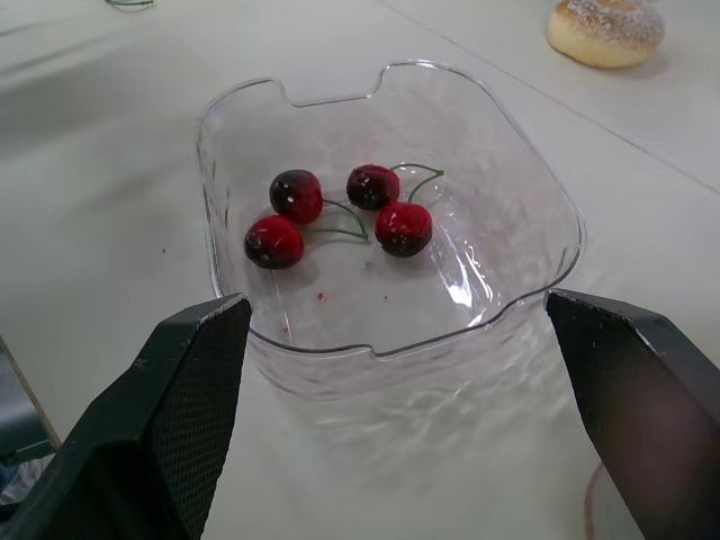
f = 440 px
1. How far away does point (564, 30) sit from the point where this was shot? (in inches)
14.8
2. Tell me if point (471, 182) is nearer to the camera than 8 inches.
no
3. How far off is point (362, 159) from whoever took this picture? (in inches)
11.7
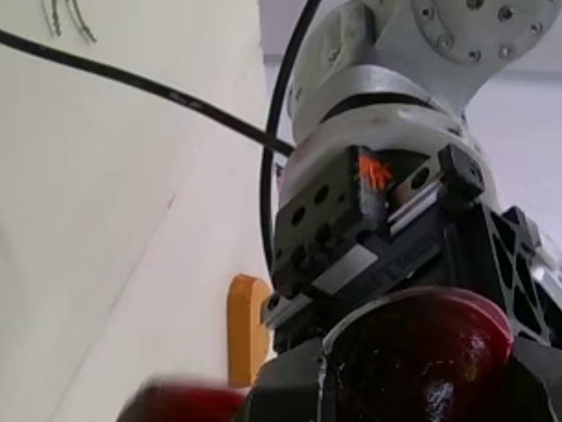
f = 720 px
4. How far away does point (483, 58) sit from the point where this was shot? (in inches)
9.7
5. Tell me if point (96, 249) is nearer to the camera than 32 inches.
yes
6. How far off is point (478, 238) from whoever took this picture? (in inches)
6.1
